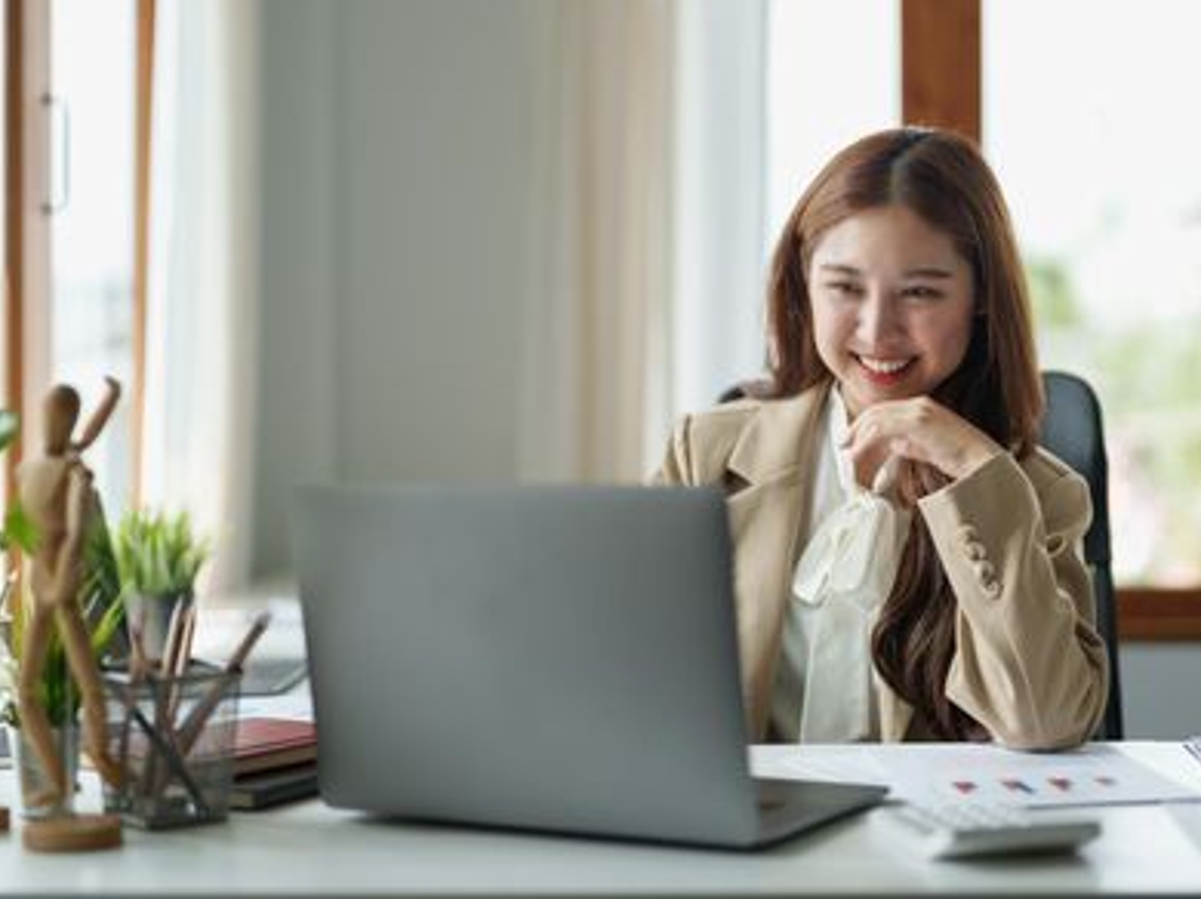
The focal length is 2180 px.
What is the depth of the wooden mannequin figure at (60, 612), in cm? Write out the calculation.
Edges: (69, 383), (69, 852)
True size ~ 32.7 cm
Apparent size = 852 - 383 = 469 px
Distance = focal length * true size / apparent size = 2180 * 32.7 / 469 = 152.0 cm
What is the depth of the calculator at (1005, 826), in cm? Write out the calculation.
Edges: (889, 817), (1100, 828)
True size ~ 14.0 cm
Apparent size = sqrt((1100 - 889)**2 + (828 - 817)**2) = 211 px
Distance = focal length * true size / apparent size = 2180 * 14.0 / 211 = 144.6 cm
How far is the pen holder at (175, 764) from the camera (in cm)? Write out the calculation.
Edges: (190, 663), (189, 826)
True size ~ 11.6 cm
Apparent size = sqrt((190 - 189)**2 + (826 - 663)**2) = 163 px
Distance = focal length * true size / apparent size = 2180 * 11.6 / 163 = 155.1 cm
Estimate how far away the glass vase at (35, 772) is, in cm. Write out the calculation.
Edges: (24, 731), (24, 816)
True size ~ 5.9 cm
Apparent size = 816 - 731 = 85 px
Distance = focal length * true size / apparent size = 2180 * 5.9 / 85 = 151.3 cm
